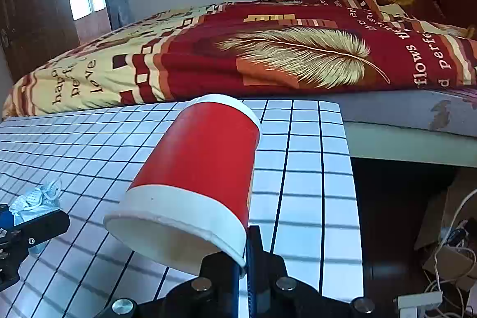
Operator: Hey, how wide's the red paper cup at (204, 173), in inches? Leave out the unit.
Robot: 2.1
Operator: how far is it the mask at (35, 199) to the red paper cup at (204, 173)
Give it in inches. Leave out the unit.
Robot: 5.8
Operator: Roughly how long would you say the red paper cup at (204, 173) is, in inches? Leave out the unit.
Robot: 3.7
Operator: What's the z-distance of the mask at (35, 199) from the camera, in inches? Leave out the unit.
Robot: 5.7
